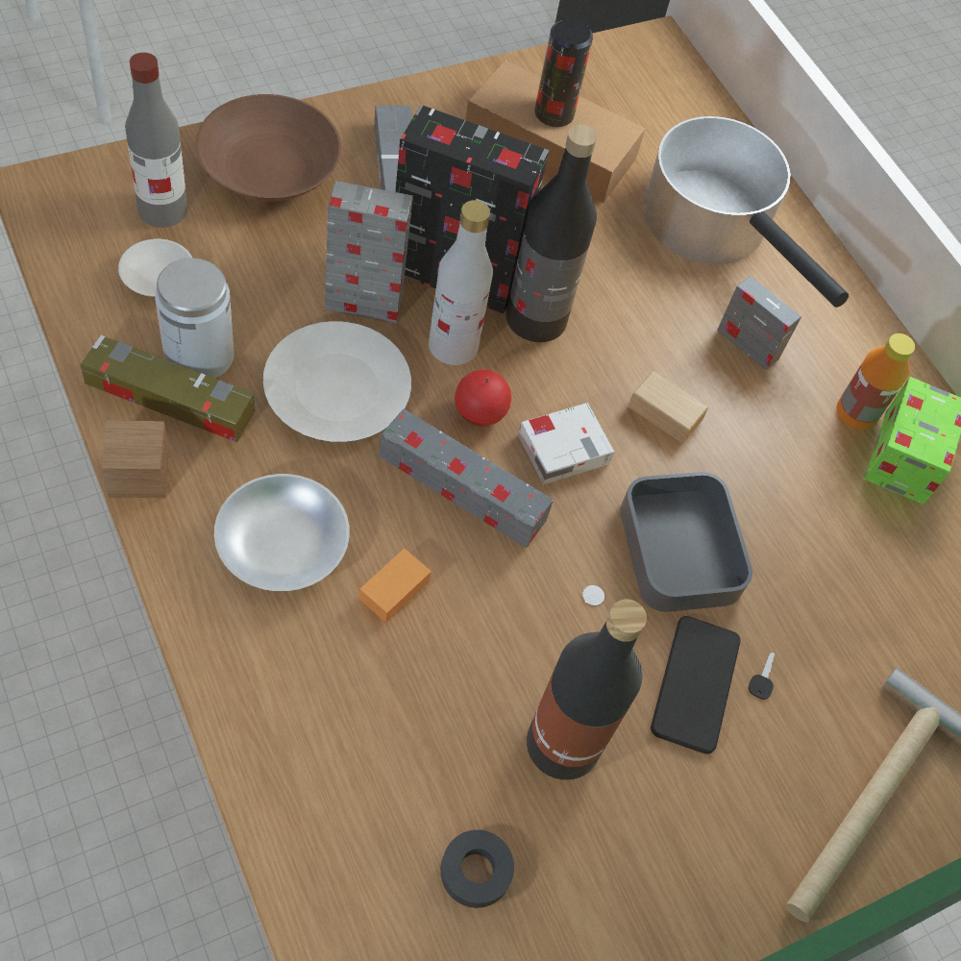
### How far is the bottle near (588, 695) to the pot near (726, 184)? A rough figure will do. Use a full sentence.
The estimated distance from the pot near (726, 184) to the bottle near (588, 695) is 3 ft.

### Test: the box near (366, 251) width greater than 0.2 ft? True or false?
true

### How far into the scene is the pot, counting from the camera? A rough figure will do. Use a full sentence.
From the look of it, the pot is 6 ft from the camera.

